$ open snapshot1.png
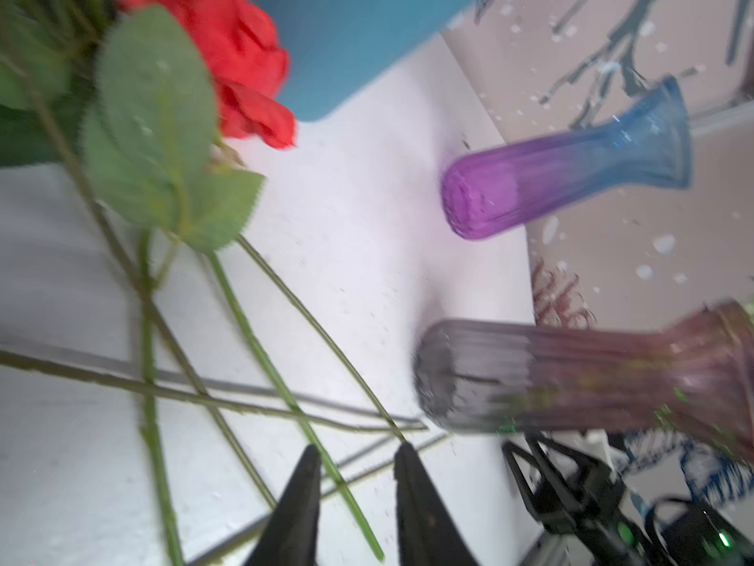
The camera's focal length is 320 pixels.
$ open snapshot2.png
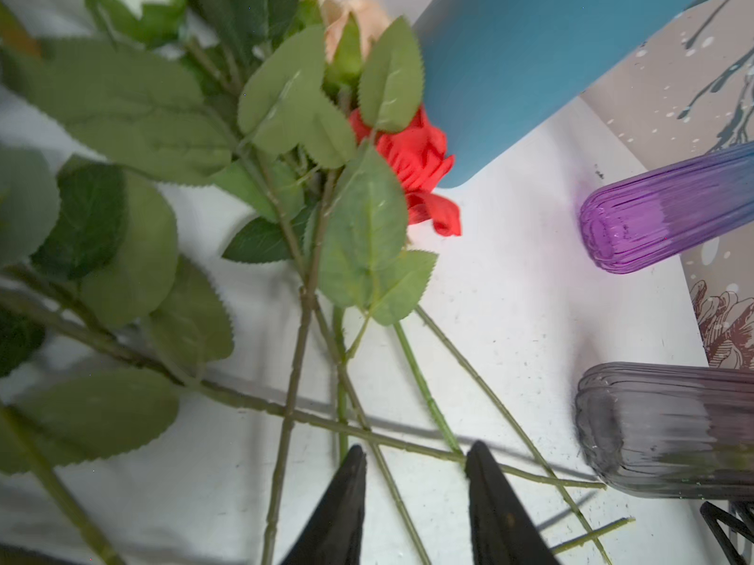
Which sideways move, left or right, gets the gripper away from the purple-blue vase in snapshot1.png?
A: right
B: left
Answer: B
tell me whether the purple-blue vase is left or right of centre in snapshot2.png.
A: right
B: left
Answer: A
